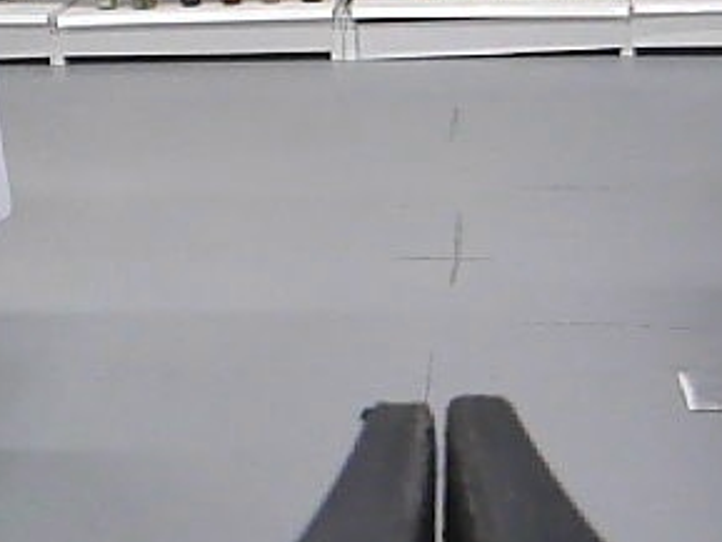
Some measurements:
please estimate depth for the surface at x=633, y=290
Its depth is about 2368 mm.
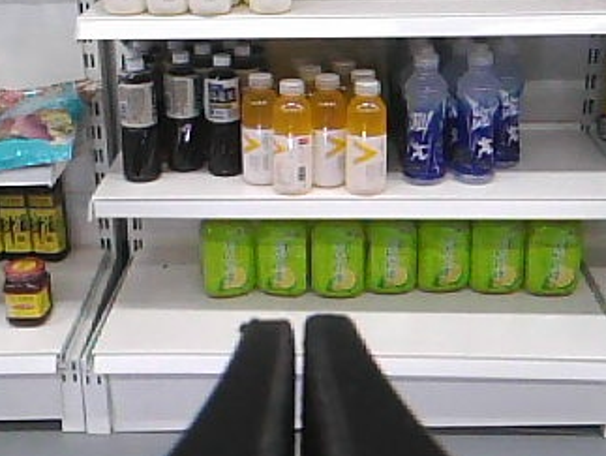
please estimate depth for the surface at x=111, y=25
Its depth is about 1402 mm.
